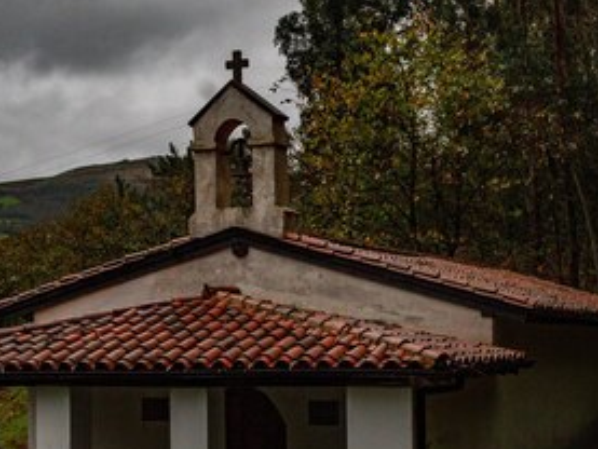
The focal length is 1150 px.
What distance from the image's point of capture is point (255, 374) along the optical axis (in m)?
10.6

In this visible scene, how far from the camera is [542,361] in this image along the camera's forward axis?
1511 cm

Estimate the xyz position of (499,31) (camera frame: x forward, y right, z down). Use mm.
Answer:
(34592, 5845, -5640)

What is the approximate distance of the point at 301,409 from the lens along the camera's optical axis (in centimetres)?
1282

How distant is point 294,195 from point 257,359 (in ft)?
71.7

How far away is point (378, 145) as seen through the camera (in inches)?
1099

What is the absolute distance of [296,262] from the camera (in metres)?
13.1

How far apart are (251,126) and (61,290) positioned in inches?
123

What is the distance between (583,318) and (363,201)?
13475 mm

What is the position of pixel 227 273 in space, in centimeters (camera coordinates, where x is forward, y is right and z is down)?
(1349, -84, 57)

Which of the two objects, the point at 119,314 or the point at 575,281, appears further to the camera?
the point at 575,281

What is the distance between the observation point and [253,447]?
13.1 m

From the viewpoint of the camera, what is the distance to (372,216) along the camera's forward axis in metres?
28.3

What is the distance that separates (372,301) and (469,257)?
2030 centimetres

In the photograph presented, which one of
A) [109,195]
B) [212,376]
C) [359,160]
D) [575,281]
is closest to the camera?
[212,376]

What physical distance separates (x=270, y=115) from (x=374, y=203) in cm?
1466

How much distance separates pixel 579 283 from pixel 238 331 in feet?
96.5

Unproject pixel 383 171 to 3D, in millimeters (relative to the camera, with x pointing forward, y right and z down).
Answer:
(28140, 2015, -1268)

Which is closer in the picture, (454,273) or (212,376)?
(212,376)

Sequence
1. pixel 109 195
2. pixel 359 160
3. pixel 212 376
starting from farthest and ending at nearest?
pixel 109 195 → pixel 359 160 → pixel 212 376

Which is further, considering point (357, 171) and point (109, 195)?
point (109, 195)

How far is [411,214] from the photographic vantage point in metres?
28.0

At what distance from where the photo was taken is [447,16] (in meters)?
34.9
